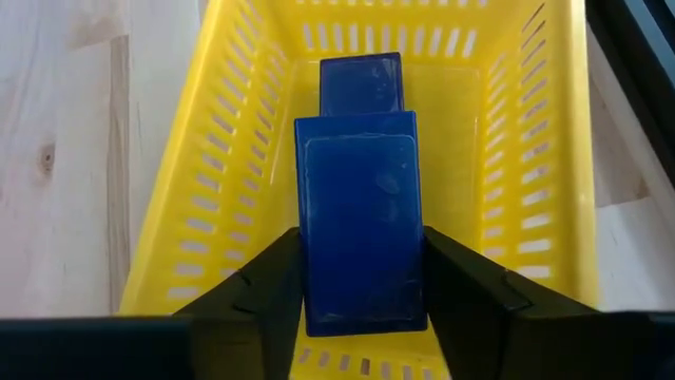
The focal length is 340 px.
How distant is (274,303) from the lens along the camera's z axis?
6.9cm

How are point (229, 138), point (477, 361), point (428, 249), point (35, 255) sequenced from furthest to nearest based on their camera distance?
1. point (35, 255)
2. point (229, 138)
3. point (428, 249)
4. point (477, 361)

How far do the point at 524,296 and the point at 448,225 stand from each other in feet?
0.26

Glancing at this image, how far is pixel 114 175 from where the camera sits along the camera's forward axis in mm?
174

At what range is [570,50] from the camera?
9.7cm

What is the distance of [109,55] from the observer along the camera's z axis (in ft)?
0.65

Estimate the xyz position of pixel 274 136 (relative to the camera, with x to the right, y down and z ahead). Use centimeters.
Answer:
(-2.8, -2.3, 16.0)

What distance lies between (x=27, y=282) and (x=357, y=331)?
0.17m

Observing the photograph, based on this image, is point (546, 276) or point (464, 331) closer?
point (464, 331)

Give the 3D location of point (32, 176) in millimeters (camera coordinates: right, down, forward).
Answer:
(-162, -5, 182)

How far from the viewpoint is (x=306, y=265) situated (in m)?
0.09

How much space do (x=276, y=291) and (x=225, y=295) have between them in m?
0.01

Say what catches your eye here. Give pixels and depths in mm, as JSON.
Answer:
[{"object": "navy block", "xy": [362, 227], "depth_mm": 92}]

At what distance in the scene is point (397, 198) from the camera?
9.3 centimetres

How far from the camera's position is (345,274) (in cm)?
9.2

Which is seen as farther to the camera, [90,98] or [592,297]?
[90,98]

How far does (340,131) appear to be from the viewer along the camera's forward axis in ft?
0.31

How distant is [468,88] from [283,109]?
0.283 ft
